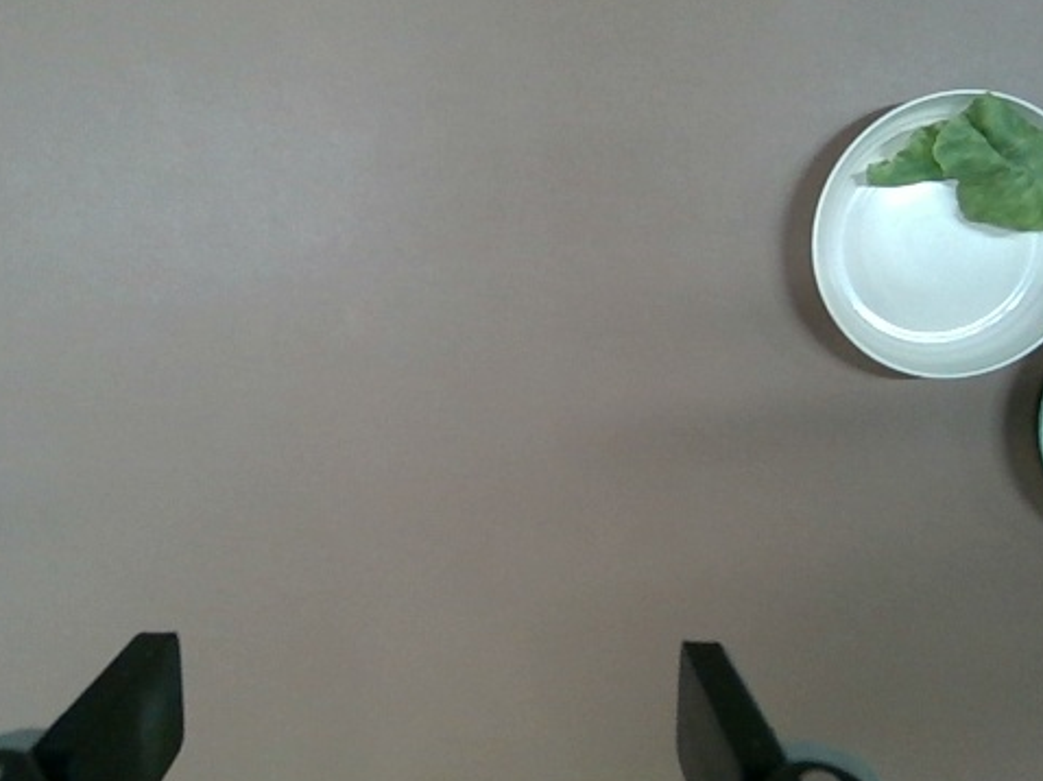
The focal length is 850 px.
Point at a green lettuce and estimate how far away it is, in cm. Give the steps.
Position in the image: (1009, 169)
Endpoints: (963, 215), (1005, 100)
Span in pixels = √((1005 - 963)² + (215 - 100)²) = 122 px
Physical span ≈ 7.8 cm
Depth = focal length · physical span / span in pixels = 850 · 7.8 / 122 = 54.3 cm
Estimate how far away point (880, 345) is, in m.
0.599
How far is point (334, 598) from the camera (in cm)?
65.7
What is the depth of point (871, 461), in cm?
63.1
